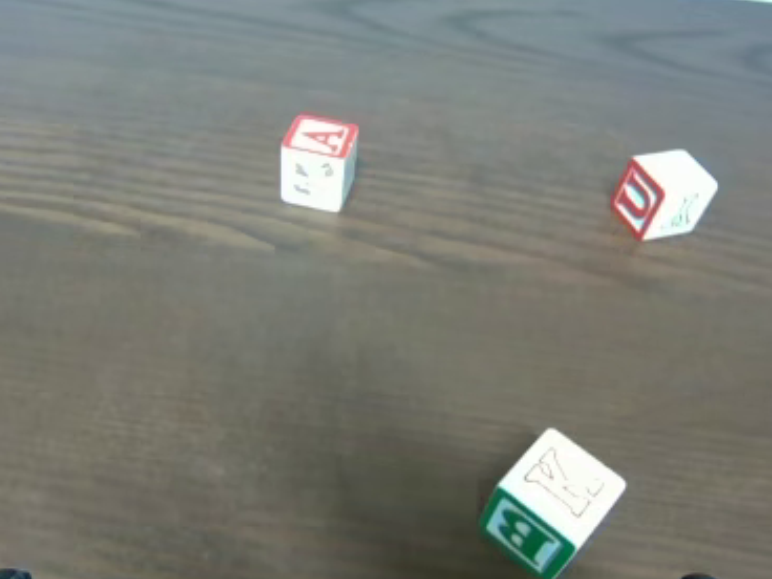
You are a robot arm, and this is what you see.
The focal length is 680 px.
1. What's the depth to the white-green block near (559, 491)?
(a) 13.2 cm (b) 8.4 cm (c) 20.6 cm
(c) 20.6 cm
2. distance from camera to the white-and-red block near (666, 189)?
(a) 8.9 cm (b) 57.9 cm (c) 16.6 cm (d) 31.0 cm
(d) 31.0 cm
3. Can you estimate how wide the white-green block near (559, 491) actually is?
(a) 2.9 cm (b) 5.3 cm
(a) 2.9 cm
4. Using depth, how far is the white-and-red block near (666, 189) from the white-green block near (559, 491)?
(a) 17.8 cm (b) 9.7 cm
(a) 17.8 cm
